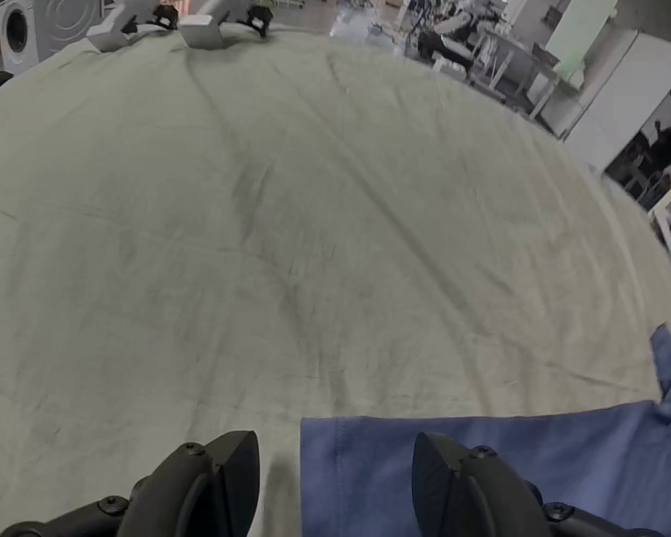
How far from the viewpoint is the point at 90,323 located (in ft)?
0.42

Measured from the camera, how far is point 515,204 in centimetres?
31.7

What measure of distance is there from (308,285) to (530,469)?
0.19 metres

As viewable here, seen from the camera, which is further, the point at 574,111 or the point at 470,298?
the point at 574,111

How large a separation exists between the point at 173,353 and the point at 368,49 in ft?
2.47

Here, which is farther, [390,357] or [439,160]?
[439,160]

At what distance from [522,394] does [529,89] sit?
5.33m

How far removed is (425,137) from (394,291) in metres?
0.25

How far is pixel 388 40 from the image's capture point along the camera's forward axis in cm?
330.3

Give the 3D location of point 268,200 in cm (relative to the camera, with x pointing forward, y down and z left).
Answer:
(20.8, -4.8, 4.6)

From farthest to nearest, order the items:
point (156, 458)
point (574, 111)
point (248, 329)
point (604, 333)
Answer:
point (574, 111), point (604, 333), point (248, 329), point (156, 458)

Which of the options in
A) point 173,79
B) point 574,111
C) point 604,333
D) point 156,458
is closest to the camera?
point 156,458

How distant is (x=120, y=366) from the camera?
0.12 metres

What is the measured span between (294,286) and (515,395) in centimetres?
15.8

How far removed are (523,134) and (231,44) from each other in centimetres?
60.5

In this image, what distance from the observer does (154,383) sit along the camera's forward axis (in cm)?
12.1

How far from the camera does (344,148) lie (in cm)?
27.6

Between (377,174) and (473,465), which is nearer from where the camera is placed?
(473,465)

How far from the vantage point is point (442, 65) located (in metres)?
2.54

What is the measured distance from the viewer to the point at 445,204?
264mm

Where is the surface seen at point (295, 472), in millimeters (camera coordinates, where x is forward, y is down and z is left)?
(116, 91, 18)

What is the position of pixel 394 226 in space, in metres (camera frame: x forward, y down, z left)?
(0.225, -0.032, -0.044)

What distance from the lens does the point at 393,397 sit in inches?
5.74
